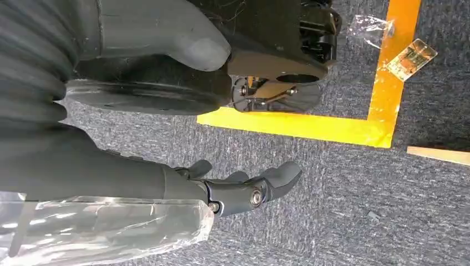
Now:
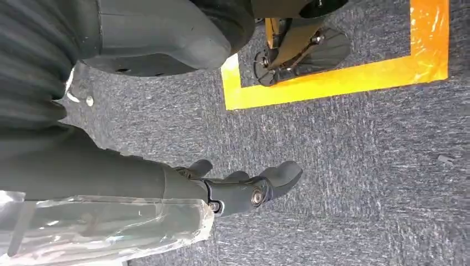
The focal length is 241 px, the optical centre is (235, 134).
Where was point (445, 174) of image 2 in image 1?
[371, 228]
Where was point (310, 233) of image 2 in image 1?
[247, 257]
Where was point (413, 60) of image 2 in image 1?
[368, 125]
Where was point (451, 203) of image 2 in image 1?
[371, 253]
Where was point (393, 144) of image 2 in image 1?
[336, 193]
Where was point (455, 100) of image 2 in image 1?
[392, 167]
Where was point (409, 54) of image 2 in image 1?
[365, 118]
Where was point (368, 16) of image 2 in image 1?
[340, 76]
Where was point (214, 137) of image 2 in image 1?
[178, 145]
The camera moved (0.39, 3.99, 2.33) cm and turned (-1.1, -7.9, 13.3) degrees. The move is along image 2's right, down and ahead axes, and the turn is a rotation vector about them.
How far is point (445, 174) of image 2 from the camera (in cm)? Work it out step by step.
In image 1: (371, 228)
Lens distortion: small
With the camera's turn undone = (371, 228) rotated by (1.1, 7.9, -13.3) degrees = (438, 191)
Disparity in y = 191 − 174 = 17 px
Pixels from centre = 191 − 134 = 57 px
Depth = (focal length × move down − pixels from centre × move ahead) ÷ disparity = (241 × 3.99 − 57 × 2.33) ÷ 17 = (961.59 − 132.81) ÷ 17 = 828.78 ÷ 17 = 48.8 cm
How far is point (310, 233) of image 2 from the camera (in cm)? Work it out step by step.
In image 1: (247, 257)
Lens distortion: small
With the camera's turn undone = (247, 257) rotated by (1.1, 7.9, -13.3) degrees = (308, 244)
Disparity in y = 244 − 233 = 11 px
Pixels from centre = 244 − 134 = 110 px
Depth = (focal length × move down − pixels from centre × move ahead) ÷ disparity = (241 × 3.99 − 110 × 2.33) ÷ 11 = (961.59 − 256.3) ÷ 11 = 705.29 ÷ 11 = 64.1 cm
